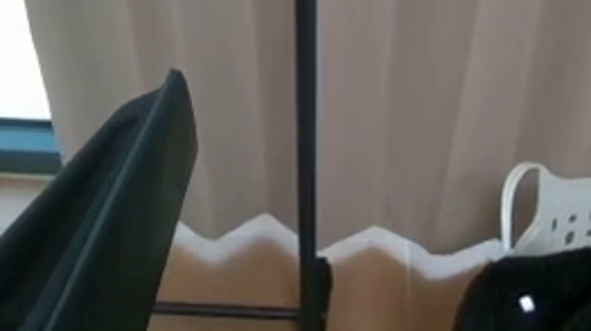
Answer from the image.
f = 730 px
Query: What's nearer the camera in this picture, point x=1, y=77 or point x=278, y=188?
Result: point x=278, y=188
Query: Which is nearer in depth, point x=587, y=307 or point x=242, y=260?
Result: point x=587, y=307
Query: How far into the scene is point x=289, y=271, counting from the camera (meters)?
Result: 1.28
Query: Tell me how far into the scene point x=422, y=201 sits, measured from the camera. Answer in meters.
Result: 1.22
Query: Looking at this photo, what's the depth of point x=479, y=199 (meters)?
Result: 1.21
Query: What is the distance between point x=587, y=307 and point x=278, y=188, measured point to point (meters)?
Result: 0.68
